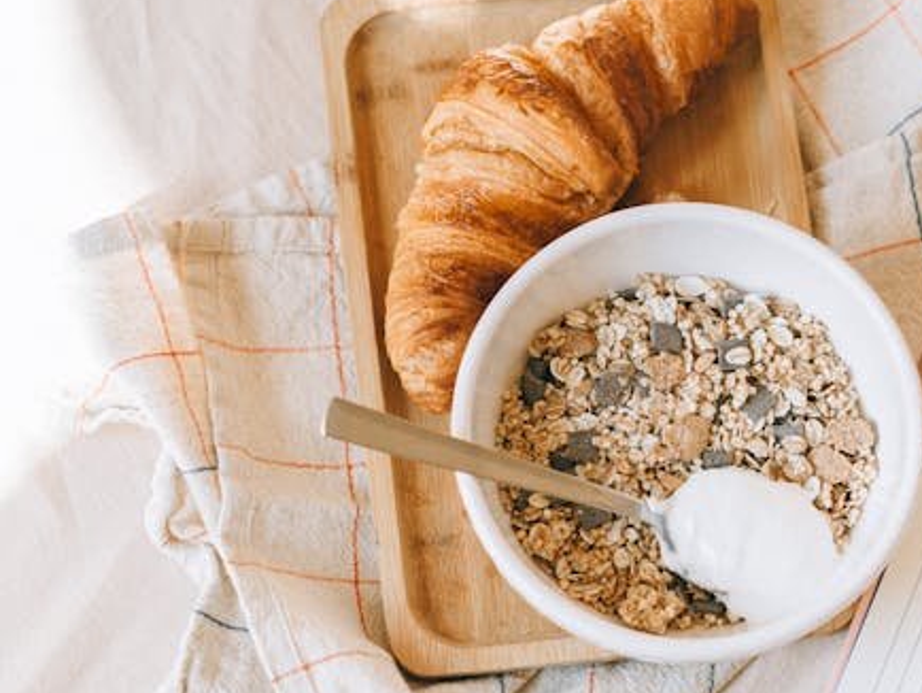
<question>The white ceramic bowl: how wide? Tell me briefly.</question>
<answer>Close to 5.5 inches.</answer>
